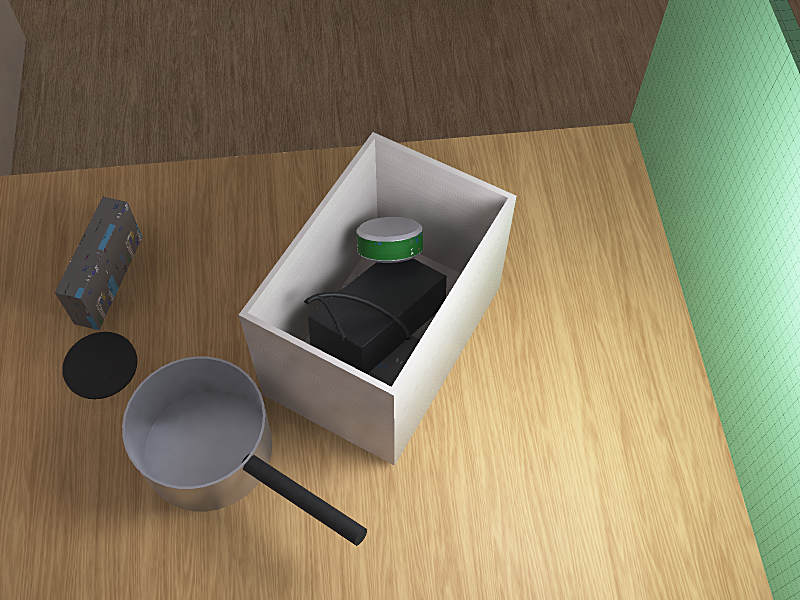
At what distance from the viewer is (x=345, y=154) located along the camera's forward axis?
145.5 centimetres

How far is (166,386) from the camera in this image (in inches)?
47.51

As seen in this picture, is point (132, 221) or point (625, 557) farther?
point (132, 221)

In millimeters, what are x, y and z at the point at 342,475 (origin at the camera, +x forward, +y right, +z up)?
(1204, -73, -222)

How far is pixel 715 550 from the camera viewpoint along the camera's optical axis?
1.16 metres

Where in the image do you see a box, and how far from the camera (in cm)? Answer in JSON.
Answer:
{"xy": [99, 263], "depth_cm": 125.9}

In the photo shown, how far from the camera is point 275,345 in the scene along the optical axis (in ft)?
3.56

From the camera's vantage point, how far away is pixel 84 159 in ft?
8.12

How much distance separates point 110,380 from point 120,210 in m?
0.23

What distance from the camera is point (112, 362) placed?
4.187 ft

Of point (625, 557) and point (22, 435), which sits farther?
point (22, 435)

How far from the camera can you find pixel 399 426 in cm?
112.4

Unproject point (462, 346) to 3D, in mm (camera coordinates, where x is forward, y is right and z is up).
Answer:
(1277, 84, -62)

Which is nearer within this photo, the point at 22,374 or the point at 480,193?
the point at 480,193

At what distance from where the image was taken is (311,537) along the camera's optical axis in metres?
1.17

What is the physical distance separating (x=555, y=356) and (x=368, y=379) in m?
0.36

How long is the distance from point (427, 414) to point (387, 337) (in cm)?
14.6

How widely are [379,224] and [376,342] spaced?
17.5 centimetres
